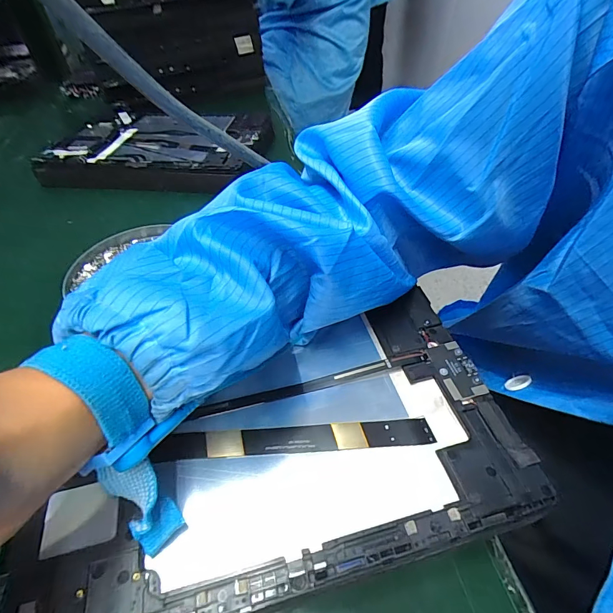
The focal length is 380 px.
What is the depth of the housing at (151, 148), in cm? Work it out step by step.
Endpoints: (39, 153), (266, 153)
Actual size ≈ 27.5 cm
Apparent size = 266 - 39 = 227 px
Depth = focal length * actual size / apparent size = 380 * 27.5 / 227 = 46.0 cm
